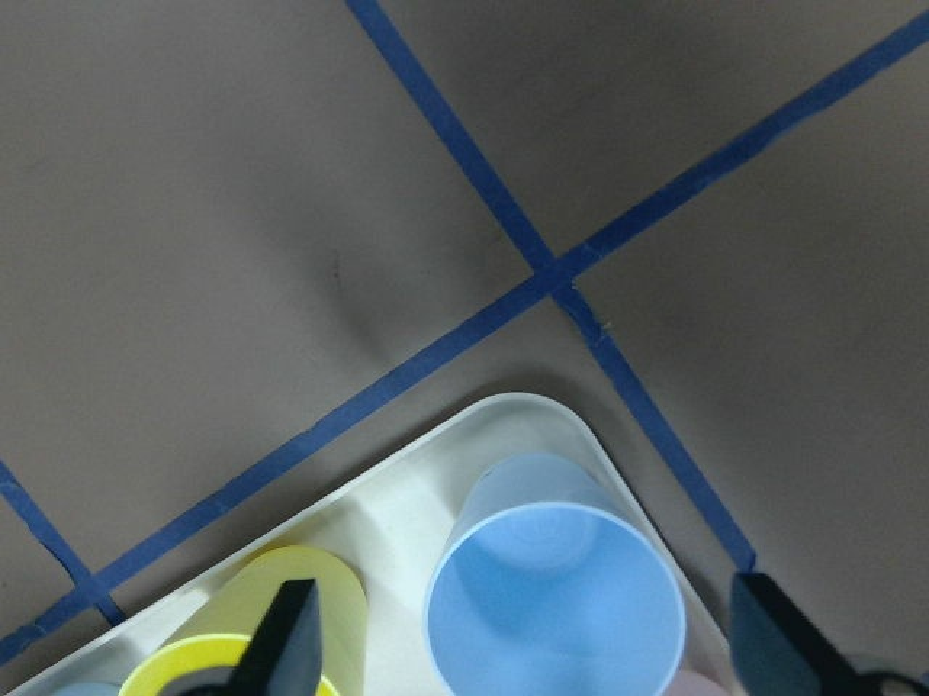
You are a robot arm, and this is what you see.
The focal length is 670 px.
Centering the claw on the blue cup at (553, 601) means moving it 20 millimeters to the right and 50 millimeters down.
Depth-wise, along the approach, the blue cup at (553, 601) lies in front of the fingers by 94 millimeters.
